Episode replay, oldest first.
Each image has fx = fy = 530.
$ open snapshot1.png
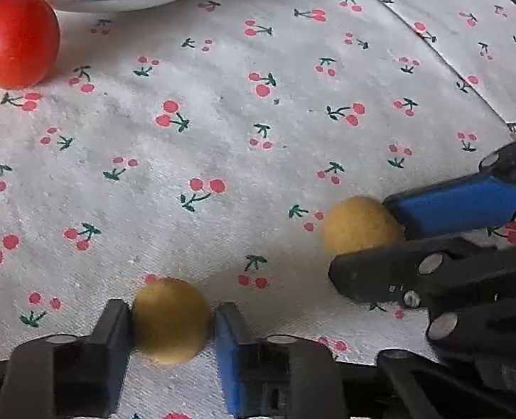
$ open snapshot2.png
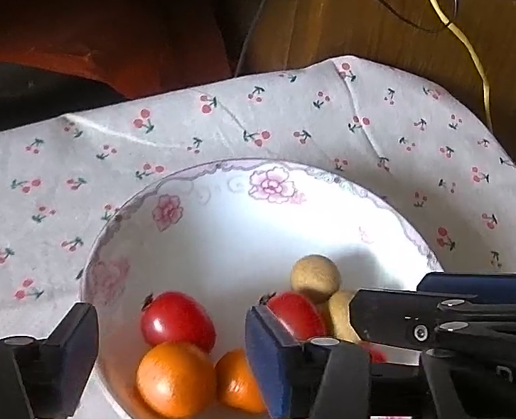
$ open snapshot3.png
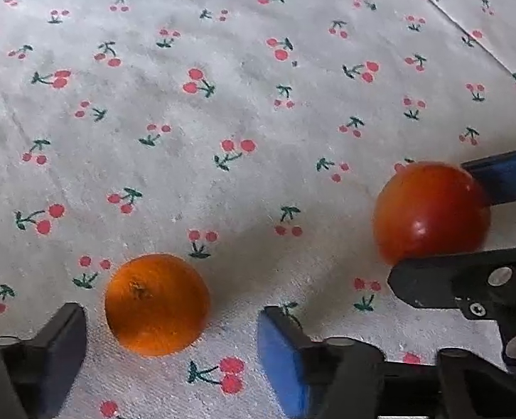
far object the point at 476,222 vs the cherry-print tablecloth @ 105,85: The cherry-print tablecloth @ 105,85
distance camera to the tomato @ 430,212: 17.0 cm
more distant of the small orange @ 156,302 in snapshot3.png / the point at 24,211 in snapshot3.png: The point at 24,211 in snapshot3.png
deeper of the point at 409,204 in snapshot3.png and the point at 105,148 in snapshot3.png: The point at 105,148 in snapshot3.png
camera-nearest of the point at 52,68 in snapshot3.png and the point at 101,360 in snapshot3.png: The point at 101,360 in snapshot3.png
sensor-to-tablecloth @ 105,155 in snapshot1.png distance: 20.6 cm
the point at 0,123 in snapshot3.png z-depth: 21.1 cm
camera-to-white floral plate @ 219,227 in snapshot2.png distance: 30.0 cm
